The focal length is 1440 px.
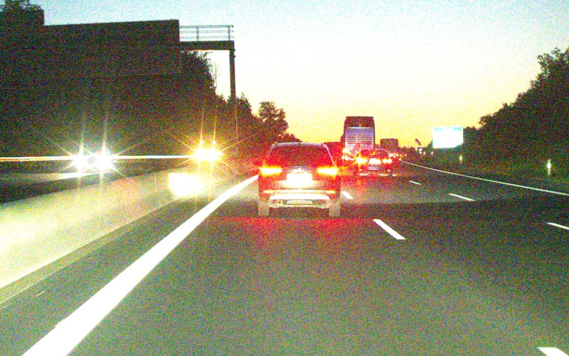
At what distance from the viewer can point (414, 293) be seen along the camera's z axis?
15.2 meters

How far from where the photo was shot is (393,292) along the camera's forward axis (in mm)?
15393

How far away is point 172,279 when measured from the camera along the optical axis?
1650 centimetres

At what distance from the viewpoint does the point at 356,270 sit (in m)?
18.0

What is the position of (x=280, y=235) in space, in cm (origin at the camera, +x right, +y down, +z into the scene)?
(-7, 99, 2470)

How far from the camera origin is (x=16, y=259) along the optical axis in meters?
15.7

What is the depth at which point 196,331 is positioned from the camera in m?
11.9

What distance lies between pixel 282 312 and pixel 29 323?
7.90 ft

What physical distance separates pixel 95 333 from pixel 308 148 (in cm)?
1723

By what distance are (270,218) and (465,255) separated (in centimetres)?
863

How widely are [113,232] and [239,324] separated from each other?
10.9 metres

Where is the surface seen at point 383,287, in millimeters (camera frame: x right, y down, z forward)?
(1091, 1199, 15889)

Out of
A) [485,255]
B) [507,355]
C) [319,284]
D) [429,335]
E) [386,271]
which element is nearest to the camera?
[507,355]

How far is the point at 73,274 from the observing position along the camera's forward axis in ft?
54.6

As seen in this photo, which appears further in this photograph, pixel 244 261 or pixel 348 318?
pixel 244 261

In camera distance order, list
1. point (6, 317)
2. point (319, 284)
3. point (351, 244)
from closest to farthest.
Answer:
point (6, 317), point (319, 284), point (351, 244)

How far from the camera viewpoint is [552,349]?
36.5ft

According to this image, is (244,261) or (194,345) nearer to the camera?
(194,345)

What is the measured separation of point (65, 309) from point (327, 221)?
16.4 metres

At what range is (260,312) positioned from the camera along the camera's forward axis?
43.5ft

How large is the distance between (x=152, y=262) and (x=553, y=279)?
5093 millimetres

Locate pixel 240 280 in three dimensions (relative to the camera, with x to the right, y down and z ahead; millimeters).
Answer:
(-504, 1159, 16376)
